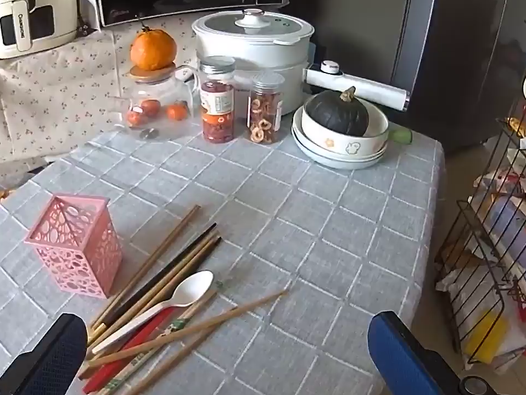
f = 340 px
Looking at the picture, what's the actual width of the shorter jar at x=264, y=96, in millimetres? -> Around 56 millimetres
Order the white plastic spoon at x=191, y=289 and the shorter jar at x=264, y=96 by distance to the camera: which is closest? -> The white plastic spoon
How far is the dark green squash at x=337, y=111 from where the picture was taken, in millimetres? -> Around 483 millimetres
